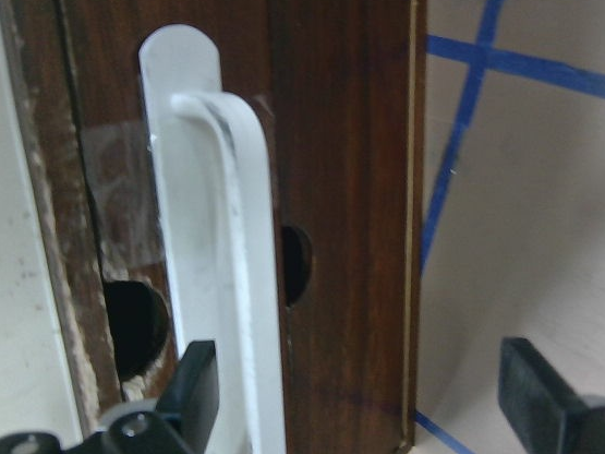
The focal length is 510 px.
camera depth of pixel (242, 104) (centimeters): 16
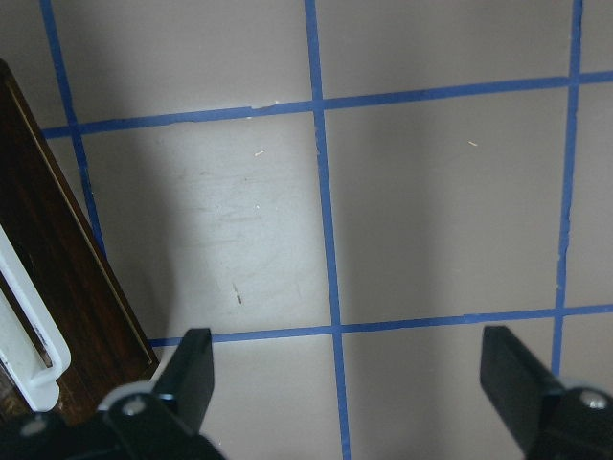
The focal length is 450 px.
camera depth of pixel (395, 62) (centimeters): 41
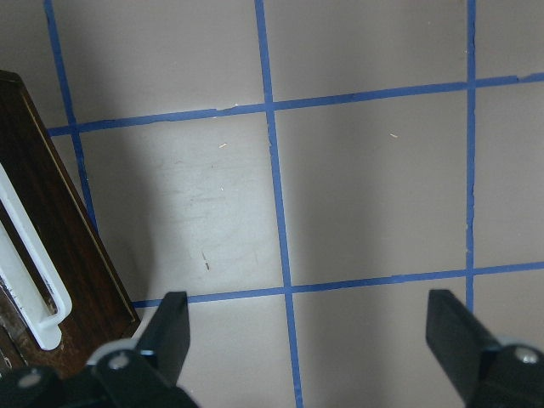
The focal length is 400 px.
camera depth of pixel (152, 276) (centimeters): 52
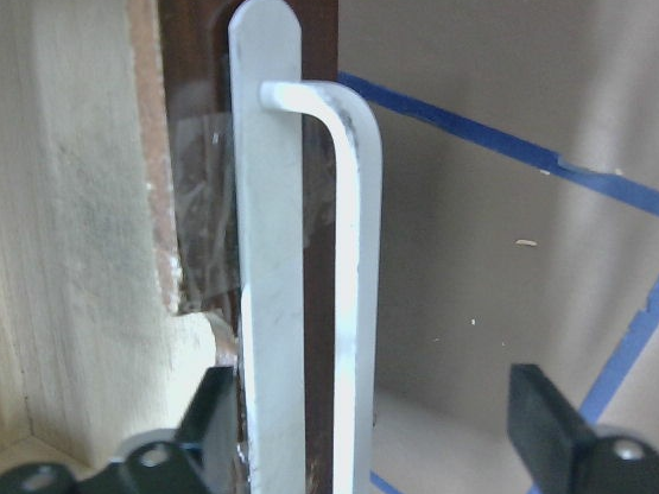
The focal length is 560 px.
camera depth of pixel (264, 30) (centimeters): 14
